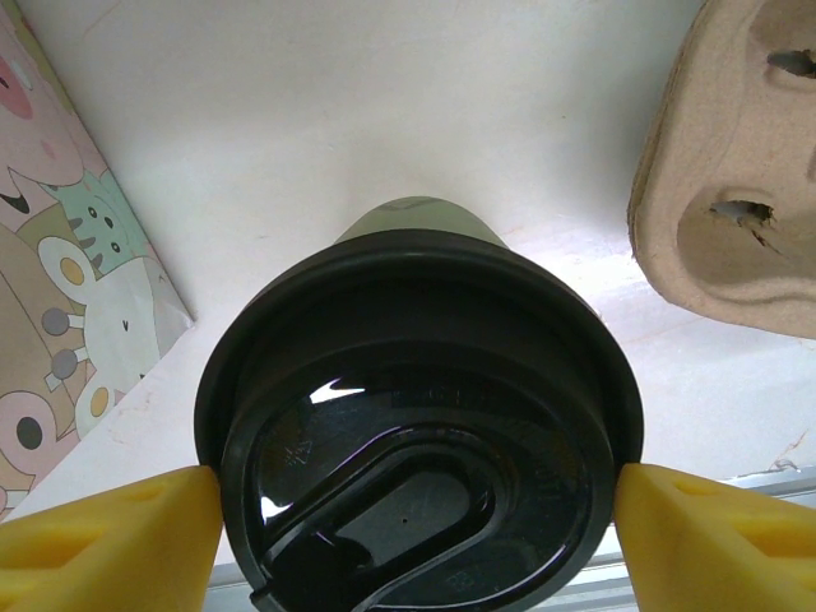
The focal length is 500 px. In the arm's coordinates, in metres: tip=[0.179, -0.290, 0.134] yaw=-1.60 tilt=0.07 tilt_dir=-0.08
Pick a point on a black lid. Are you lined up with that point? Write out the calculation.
Black lid: at (421, 435)
Going straight down, the gripper lands at: (417, 491)
Offset right in the picture: about 0.001 m
Offset up in the picture: about 0.020 m
Picture right, in the arm's axes = (cos(yaw), sin(yaw)) = (cos(-1.60), sin(-1.60)) = (-0.029, -1.000)
Picture up, in the arm's axes = (-sin(yaw), cos(yaw)) = (1.000, -0.029)
Move = offset right * picture right + offset up * picture up = 0.001 * (-0.029, -1.000) + 0.020 * (1.000, -0.029) = (0.020, -0.002) m
New position = tip + move = (0.179, -0.290) + (0.020, -0.002) = (0.199, -0.292) m
Length of the move = sqrt(0.020^2 + (-0.002)^2) = 0.02010 m
Lined up (within 0.02 m)? 0.02010 >= 0.02, so no
